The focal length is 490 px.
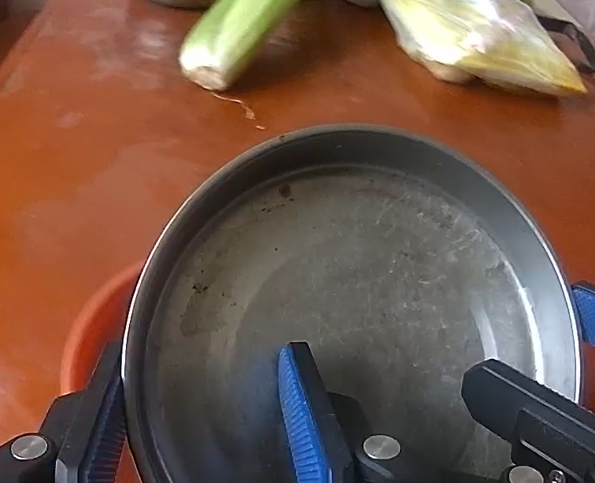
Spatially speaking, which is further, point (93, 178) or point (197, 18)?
point (197, 18)

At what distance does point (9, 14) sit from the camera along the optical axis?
39.15 inches

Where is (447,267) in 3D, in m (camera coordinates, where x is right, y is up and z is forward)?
(0.050, -0.008, 0.154)

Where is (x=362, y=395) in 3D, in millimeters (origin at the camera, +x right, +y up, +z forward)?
(20, -44, 135)

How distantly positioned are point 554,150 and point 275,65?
271mm

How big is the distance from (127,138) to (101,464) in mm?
264

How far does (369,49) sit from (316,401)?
16.39 inches

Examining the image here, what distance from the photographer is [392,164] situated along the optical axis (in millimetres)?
152

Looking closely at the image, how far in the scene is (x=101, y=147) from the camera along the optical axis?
29.4 cm

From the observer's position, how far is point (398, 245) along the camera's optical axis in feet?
0.499

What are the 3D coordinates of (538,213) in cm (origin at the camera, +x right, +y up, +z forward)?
(18.8, 2.0, 34.3)

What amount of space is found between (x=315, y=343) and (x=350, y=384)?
16 mm

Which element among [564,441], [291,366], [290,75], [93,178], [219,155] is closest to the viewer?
[564,441]

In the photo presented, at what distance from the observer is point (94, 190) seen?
0.270m

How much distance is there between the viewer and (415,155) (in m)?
0.150

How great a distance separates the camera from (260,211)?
0.139 m

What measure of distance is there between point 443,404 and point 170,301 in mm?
87

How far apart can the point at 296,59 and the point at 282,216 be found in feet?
1.001

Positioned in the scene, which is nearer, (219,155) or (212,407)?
(212,407)

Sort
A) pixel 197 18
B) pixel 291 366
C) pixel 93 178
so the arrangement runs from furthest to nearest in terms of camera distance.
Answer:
1. pixel 197 18
2. pixel 93 178
3. pixel 291 366

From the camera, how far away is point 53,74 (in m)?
0.336

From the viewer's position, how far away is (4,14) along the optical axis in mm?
973

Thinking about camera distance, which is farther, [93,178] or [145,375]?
[93,178]
